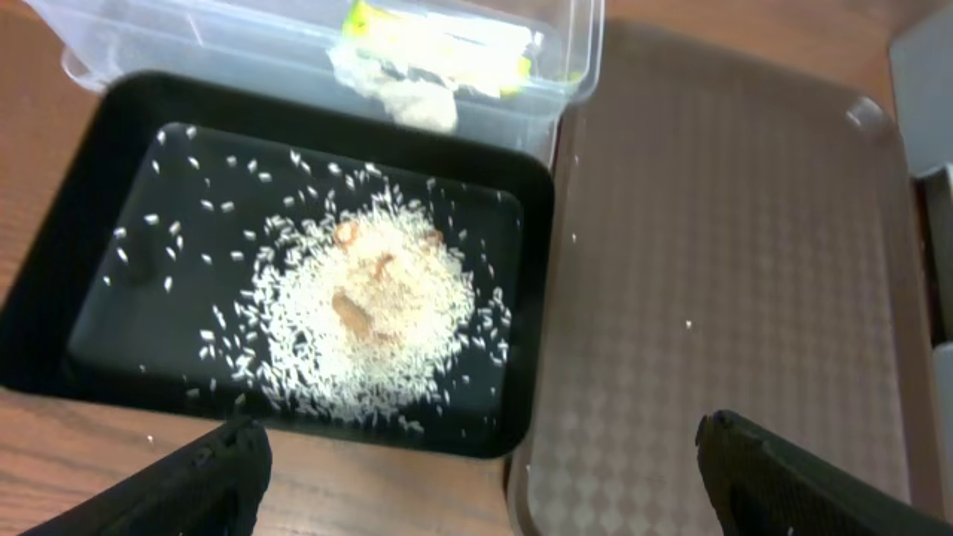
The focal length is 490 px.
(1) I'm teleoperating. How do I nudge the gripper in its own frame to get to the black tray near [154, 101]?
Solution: 7.9 in to the left, 1.4 in up, 9.4 in forward.
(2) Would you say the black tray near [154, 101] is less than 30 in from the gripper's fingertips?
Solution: Yes.
